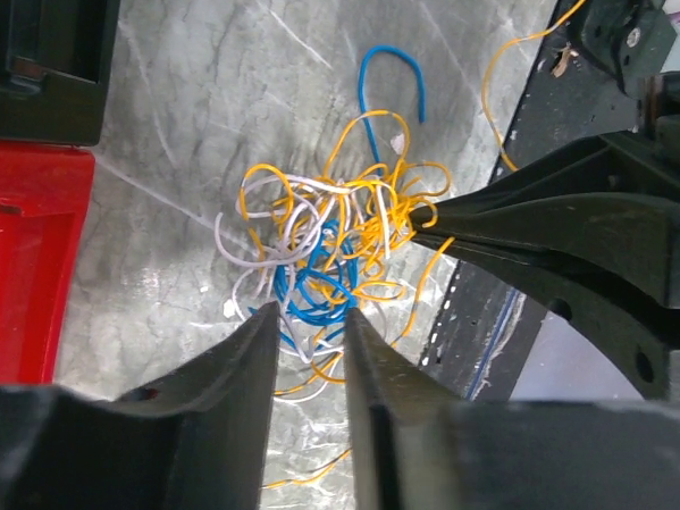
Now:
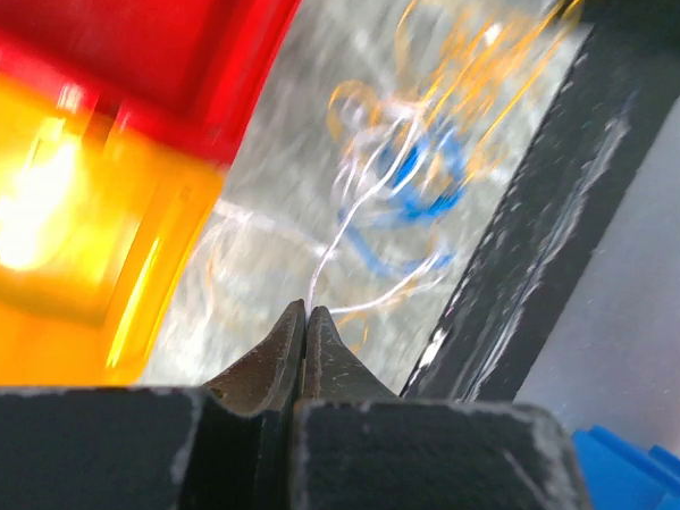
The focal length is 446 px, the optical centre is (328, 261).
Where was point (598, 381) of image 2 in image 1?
hidden
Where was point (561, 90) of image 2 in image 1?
[494, 175]
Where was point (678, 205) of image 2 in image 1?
hidden
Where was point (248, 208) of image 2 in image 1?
hidden
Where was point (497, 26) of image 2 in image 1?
[405, 131]
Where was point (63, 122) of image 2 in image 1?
out of view
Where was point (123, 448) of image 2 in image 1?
on the gripper
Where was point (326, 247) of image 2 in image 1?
hidden
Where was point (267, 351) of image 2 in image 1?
on the gripper
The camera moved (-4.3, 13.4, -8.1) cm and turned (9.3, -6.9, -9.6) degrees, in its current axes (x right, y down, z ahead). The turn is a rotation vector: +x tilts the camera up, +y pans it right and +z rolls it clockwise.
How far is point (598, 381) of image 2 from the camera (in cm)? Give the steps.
Match in image 1: hidden, so can't triangulate
Estimated depth ≈ 44.3 cm
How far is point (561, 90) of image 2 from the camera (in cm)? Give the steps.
Match in image 1: (494, 175)
Lens distortion: small
Corrected for the turn = (494, 175) rotated by (-9.3, 6.9, 9.6) degrees = (562, 280)
Disparity in y = 280 - 90 = 190 px
Pixels from centre = 280 - 261 = 19 px
Depth = (focal length * move down - pixels from centre * move ahead) / disparity = (446 * 13.4 - 19 * (-8.1)) / 190 = (5976.4 - (-153.9)) / 190 = 6130.3 / 190 = 32.3 cm
